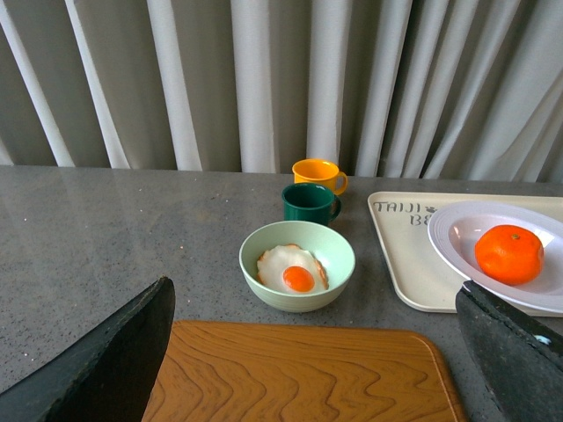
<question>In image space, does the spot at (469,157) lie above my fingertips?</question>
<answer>Yes.</answer>
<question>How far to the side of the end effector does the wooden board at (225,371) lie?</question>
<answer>My estimate is 6 cm left.</answer>
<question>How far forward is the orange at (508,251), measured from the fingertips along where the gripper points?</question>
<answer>That'd be 25 cm.</answer>
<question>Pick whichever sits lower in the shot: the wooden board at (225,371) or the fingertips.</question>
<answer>In the shot, the wooden board at (225,371) appears lower than the fingertips.</answer>
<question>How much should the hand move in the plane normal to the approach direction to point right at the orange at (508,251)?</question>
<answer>To line the gripper up with the orange at (508,251) in its own frame, it should move 26 cm right and 17 cm down.</answer>
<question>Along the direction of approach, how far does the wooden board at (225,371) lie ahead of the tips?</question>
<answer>13 cm in the pointing direction.</answer>
